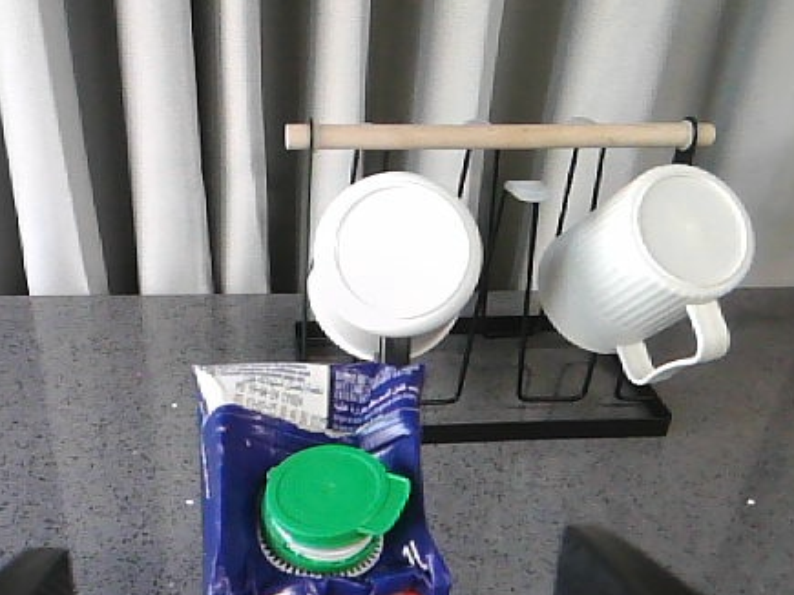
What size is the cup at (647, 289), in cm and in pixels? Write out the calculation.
Real span ≈ 11.5 cm
Edge pixels: (575, 344), (747, 215)
Span in the image = √((747 - 575)² + (344 - 215)²) = 215 px
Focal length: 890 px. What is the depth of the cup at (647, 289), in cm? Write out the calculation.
Depth = focal length × real span / span in the image = 890 × 11.5 / 215 = 47.6 cm
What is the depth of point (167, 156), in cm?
61.8
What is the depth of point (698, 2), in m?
0.62
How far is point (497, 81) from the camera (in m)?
0.64
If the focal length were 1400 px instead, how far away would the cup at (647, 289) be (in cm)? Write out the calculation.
Depth = focal length × real span / span in the image = 1400 × 11.5 / 215 = 74.9 cm
